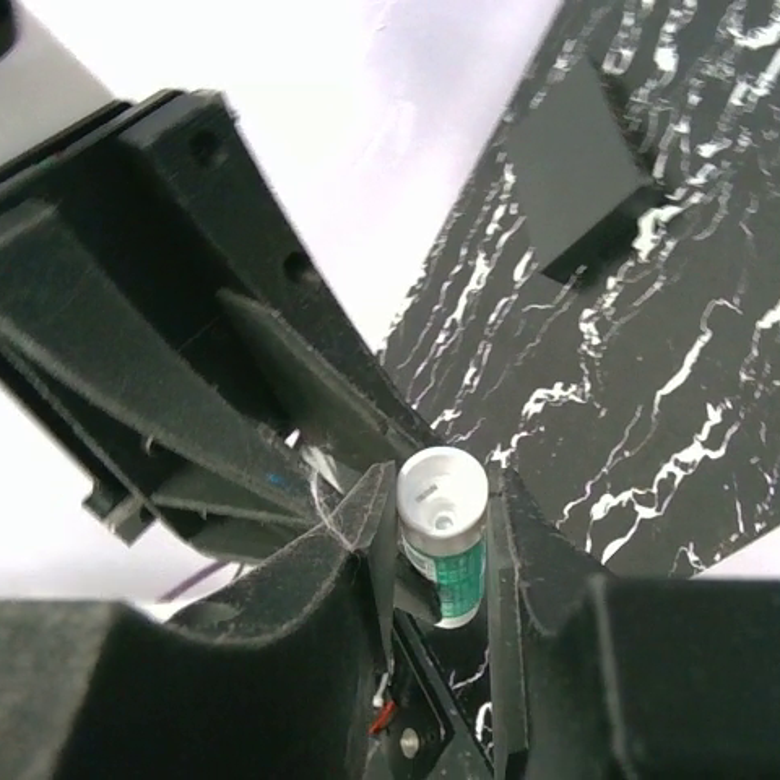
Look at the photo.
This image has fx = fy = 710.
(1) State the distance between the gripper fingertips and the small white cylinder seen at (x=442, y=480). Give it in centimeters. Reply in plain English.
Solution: The small white cylinder seen at (x=442, y=480) sits 0.6cm from the gripper's fingertips.
